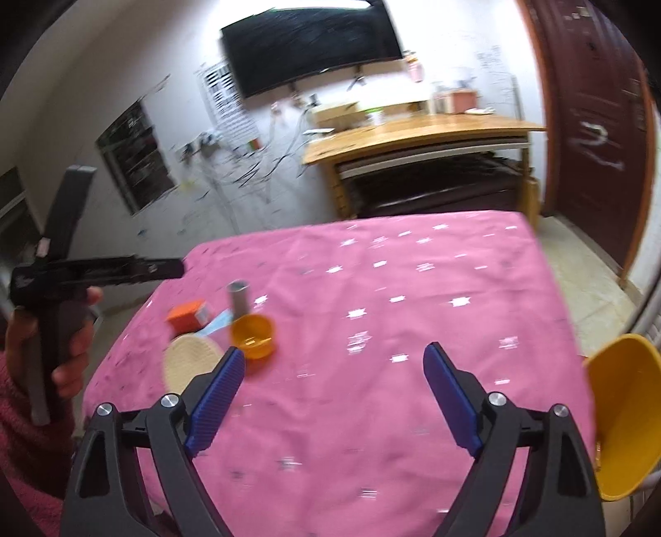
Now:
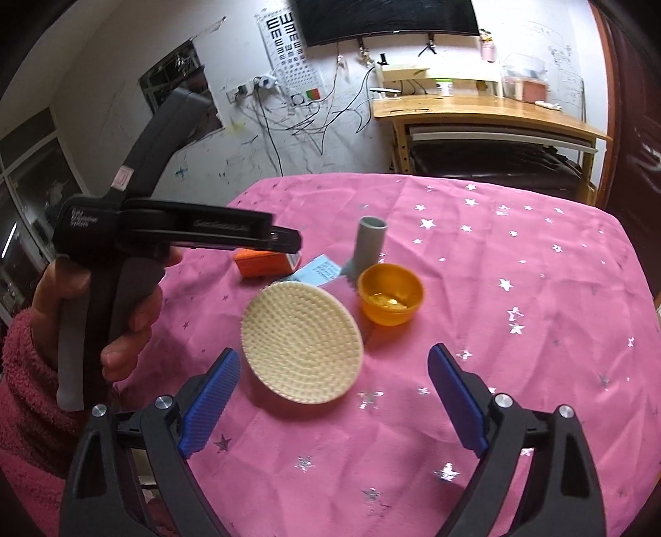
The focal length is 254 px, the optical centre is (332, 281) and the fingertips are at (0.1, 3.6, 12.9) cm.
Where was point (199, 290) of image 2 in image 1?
[149, 345]
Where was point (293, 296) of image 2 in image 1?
[189, 345]
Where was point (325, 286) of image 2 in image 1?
[212, 334]
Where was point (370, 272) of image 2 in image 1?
[238, 322]
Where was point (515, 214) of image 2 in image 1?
[390, 243]
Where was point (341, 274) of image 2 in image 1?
[228, 325]
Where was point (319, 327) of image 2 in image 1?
[203, 363]
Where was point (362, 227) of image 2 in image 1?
[230, 290]
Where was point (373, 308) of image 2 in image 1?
[237, 347]
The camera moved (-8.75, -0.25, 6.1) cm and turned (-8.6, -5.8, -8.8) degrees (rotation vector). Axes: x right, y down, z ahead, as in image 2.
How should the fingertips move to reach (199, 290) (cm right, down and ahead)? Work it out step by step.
Match in image 1: (149, 345)
Lens distortion: too large to triangulate
Estimated depth ≈ 24.1 cm
Right of the camera ≈ -14.0 cm
Down from the camera ≈ 0.9 cm
Offset = (right, down, depth) − fingertips = (-14.0, 0.9, 24.1) − (0.1, 3.6, 12.9) = (-14.1, -2.7, 11.2) cm
Between the fingers? no
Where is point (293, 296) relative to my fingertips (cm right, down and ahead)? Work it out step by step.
Match in image 1: (189, 345)
Lens distortion: too large to triangulate
Estimated depth ≈ 15.2 cm
Right of the camera = (x − centre x) × depth ÷ focal length = (293 − 332) × 15.2 ÷ 254 = -2.3 cm
Down from the camera = (y − centre y) × depth ÷ focal length = (296 − 281) × 15.2 ÷ 254 = 0.9 cm
Offset = (right, down, depth) − fingertips = (-2.3, 0.9, 15.2) − (0.1, 3.6, 12.9) = (-2.4, -2.7, 2.3) cm
Between the fingers? no
